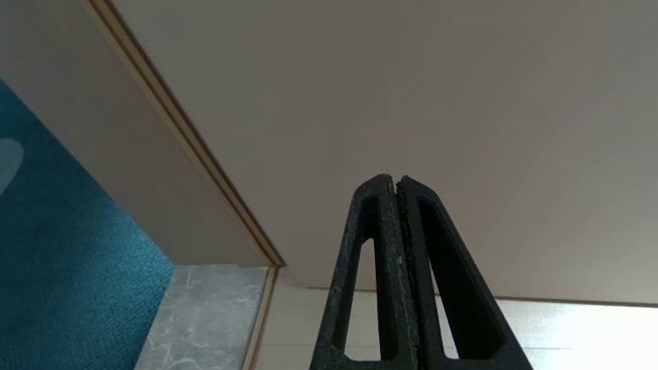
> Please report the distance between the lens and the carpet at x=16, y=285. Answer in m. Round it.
I'd say 1.31 m.
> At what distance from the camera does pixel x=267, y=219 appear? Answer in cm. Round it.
It's roughly 89 cm from the lens.
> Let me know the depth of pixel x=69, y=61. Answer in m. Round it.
Maybe 0.75 m.
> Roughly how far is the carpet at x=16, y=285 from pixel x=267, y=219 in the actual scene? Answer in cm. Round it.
Looks like 79 cm.
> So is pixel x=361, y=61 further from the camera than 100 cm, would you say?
Nope
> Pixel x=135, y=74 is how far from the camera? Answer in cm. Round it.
About 72 cm.
